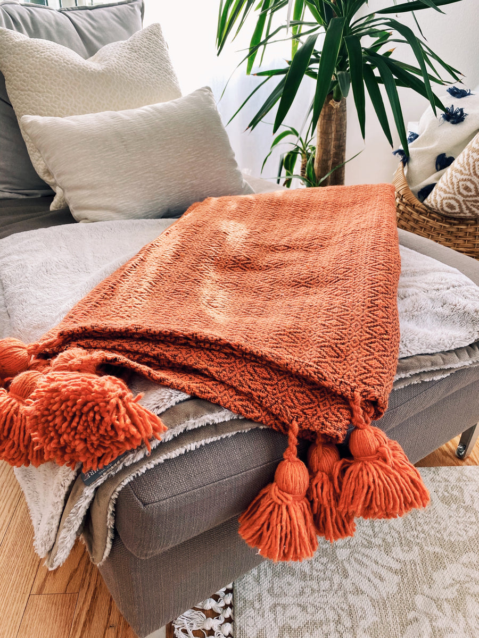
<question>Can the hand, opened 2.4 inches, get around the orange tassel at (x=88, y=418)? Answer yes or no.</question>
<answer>No.</answer>
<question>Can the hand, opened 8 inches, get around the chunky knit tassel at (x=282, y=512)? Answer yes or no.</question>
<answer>Yes.</answer>
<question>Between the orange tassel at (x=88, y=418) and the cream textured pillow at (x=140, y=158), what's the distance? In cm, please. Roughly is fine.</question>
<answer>91 centimetres.</answer>
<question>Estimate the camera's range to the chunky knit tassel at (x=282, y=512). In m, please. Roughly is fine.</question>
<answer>0.88 metres.</answer>
